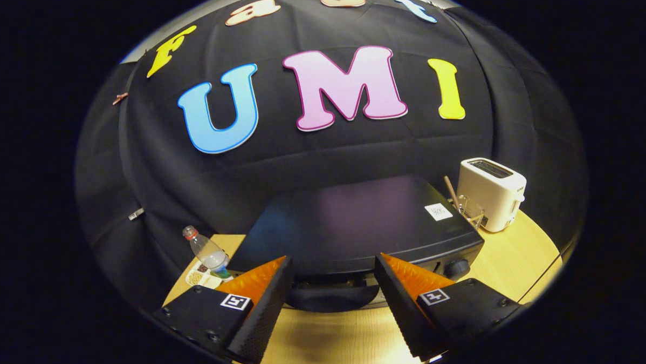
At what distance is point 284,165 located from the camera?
0.553 metres

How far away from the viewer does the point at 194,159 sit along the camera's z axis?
532 millimetres

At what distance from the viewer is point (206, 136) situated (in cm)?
50.2

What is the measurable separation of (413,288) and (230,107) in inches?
25.43

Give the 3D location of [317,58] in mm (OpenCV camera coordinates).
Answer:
(-26, -444, 407)

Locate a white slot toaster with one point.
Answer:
(493, 193)

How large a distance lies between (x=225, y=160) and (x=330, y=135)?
38.0 centimetres

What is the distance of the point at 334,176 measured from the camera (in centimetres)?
57.1

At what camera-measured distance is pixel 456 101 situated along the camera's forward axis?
1.454 ft

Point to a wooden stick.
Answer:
(451, 192)

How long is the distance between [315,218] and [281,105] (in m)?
0.407

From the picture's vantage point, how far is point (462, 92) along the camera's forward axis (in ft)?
1.405

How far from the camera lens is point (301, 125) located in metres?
0.501

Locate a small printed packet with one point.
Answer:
(199, 278)

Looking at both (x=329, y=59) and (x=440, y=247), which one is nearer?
(x=440, y=247)

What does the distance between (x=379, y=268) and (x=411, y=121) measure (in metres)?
0.543

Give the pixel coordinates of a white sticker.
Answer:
[438,211]

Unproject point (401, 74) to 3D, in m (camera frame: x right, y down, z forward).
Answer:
(0.258, -0.416, 0.426)

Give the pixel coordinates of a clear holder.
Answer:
[471, 213]

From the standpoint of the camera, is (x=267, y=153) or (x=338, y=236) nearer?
(x=338, y=236)

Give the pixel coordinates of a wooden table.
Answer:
[501, 269]

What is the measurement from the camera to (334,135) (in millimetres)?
515

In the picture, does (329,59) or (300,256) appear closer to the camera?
(300,256)
